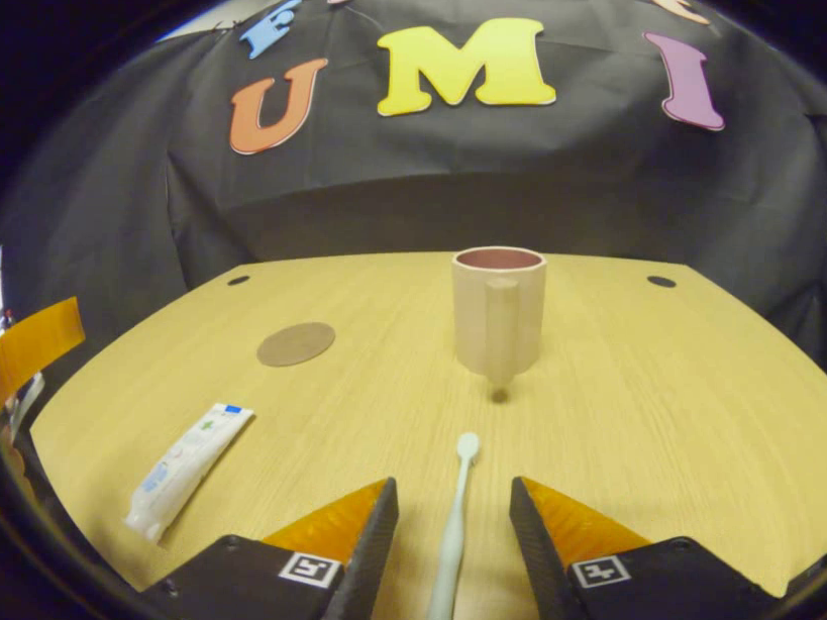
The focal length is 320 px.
Prompt: How wide should I open the fingers to get around the cup? Round it.
Response: Approximately 7 centimeters.

Prompt: How far is the cup near <500, 273> from the brown round coaster near <298, 341>? Round it.
Response: Around 25 centimeters.

Prompt: What's the depth of the brown round coaster in this frame? Round it.
Response: It's roughly 34 centimeters from the lens.

